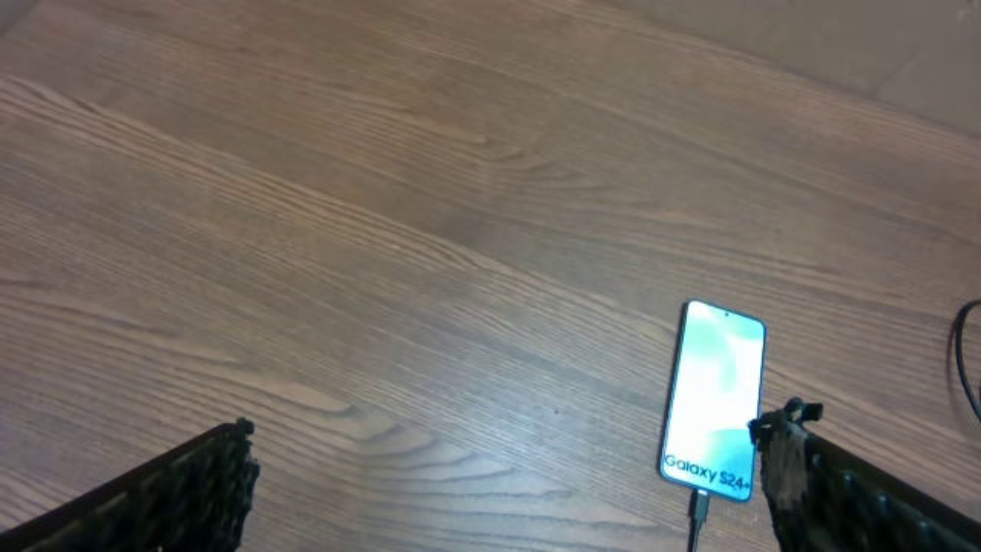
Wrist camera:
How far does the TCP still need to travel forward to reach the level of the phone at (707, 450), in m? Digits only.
0.229
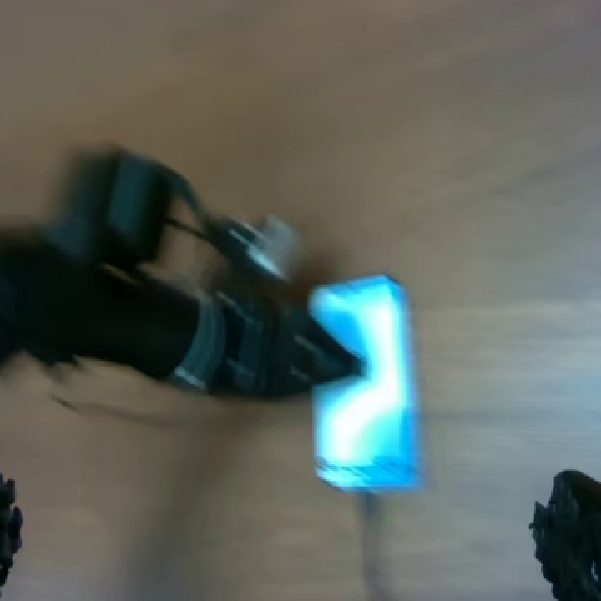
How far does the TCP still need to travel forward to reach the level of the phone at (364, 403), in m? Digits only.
0.270
